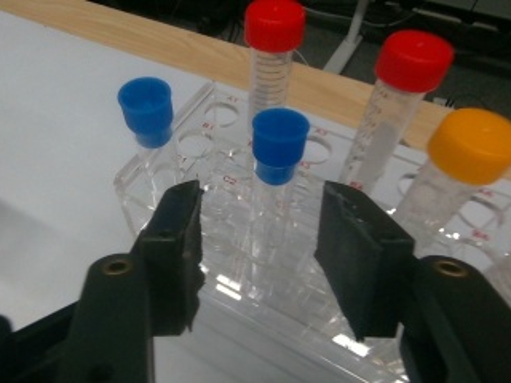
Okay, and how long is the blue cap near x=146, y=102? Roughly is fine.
approx. 2cm
